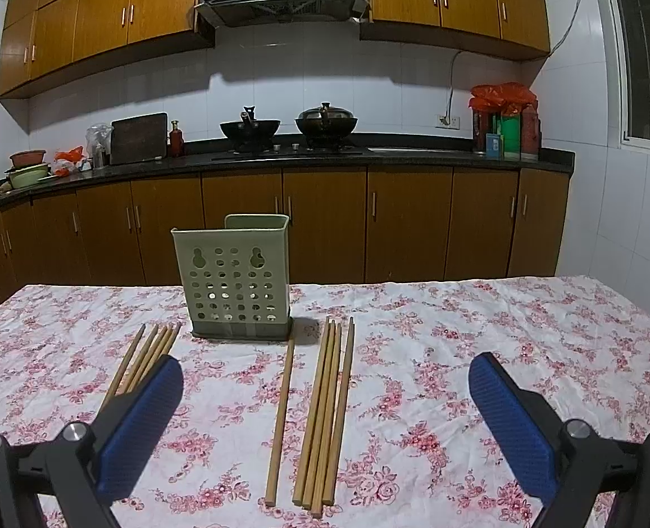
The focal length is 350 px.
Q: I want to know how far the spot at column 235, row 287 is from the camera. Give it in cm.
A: Approximately 39.5 cm.
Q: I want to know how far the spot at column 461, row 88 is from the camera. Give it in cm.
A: Approximately 188.1 cm.
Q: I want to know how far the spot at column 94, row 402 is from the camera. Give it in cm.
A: Approximately 28.7 cm.
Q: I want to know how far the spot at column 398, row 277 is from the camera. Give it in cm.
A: Approximately 169.9 cm.
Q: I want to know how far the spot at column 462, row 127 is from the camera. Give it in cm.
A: Approximately 196.7 cm.
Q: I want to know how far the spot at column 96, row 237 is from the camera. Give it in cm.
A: Approximately 155.2 cm.
